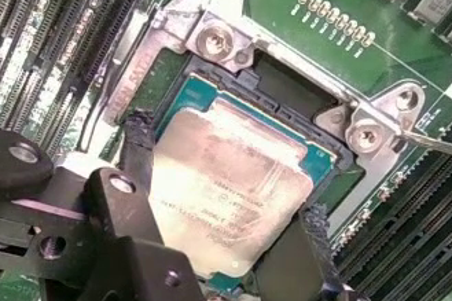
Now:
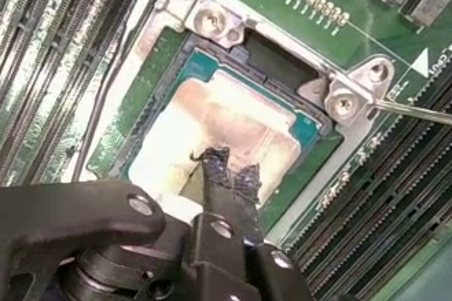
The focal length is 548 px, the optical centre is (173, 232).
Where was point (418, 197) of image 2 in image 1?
[448, 237]
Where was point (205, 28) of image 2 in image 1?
[209, 49]
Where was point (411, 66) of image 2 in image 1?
[444, 92]
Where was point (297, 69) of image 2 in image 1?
[313, 95]
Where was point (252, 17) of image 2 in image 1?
[263, 37]
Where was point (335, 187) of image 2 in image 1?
[354, 225]
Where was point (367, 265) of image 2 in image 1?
out of view
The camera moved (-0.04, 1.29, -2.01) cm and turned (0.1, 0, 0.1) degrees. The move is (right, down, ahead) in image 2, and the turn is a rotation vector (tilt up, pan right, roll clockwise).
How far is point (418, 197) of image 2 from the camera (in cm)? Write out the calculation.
Same point in image 1: (448, 237)
Lens distortion: small
Corrected for the turn = (448, 237) rotated by (-0.1, 0, -0.1) degrees = (448, 237)
Parallax in y = 237 − 197 = 40 px
Pixels from centre = 237 − 232 = 5 px
Depth = (focal length × move down − pixels from centre × move ahead) / parallax = (548 × 1.29 − 5 × (-2.01)) / 40 = (706.92 − (-10.05)) / 40 = 716.97 / 40 = 17.9 cm
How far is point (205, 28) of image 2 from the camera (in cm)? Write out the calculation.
Same point in image 1: (209, 49)
Lens distortion: small
Corrected for the turn = (209, 49) rotated by (-0.1, 0, -0.1) degrees = (209, 50)
Parallax in y = 50 − 28 = 22 px
Pixels from centre = 50 − 232 = -182 px
Depth = (focal length × move down − pixels from centre × move ahead) / parallax = (548 × 1.29 − (-182) × (-2.01)) / 22 = (706.92 − 365.82) / 22 = 341.1 / 22 = 15.5 cm
